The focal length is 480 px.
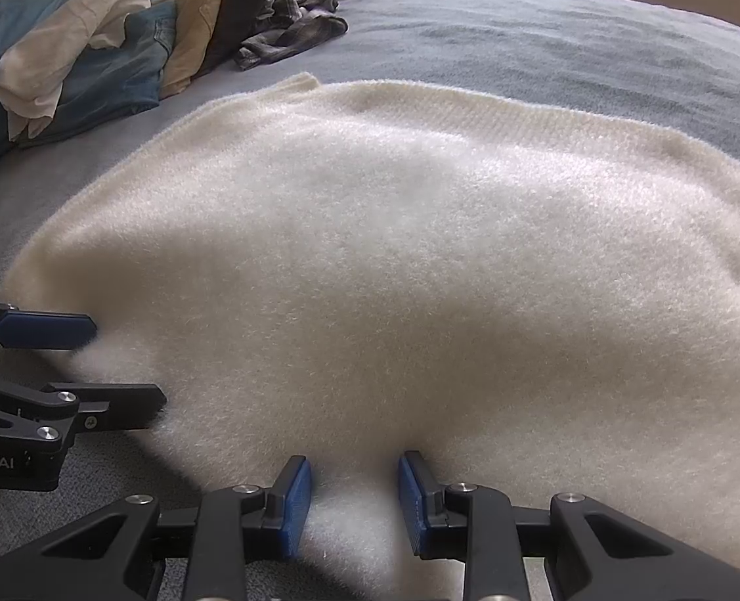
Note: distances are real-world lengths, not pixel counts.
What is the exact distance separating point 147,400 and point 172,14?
2.185 ft

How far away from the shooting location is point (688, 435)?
12.4cm

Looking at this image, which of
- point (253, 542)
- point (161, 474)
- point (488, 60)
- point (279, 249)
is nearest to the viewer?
point (253, 542)

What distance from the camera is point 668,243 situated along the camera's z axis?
169 mm

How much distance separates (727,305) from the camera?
5.77 inches

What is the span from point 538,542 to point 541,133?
240 millimetres

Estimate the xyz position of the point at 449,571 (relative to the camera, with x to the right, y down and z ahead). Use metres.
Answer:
(0.022, 0.073, 0.118)

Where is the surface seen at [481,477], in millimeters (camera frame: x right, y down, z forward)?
(34, 53, 141)

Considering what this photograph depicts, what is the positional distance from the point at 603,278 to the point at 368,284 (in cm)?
8.7

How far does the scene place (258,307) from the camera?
192 millimetres

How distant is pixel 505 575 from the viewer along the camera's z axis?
6.3 centimetres

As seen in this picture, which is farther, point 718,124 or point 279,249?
point 718,124

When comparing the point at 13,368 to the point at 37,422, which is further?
the point at 13,368

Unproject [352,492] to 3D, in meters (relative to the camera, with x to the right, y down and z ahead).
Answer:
(-0.006, 0.062, 0.150)

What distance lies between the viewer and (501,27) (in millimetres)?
507

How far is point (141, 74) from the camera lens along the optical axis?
20.92 inches

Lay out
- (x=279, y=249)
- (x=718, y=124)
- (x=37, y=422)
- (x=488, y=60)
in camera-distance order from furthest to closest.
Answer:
1. (x=488, y=60)
2. (x=718, y=124)
3. (x=279, y=249)
4. (x=37, y=422)

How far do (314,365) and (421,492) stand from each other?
0.266 feet

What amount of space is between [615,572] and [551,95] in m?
0.378

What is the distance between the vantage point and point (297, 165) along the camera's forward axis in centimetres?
25.1

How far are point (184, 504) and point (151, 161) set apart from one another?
9.06 inches

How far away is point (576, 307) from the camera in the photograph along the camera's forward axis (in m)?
0.157

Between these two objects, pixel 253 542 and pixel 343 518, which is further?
pixel 343 518
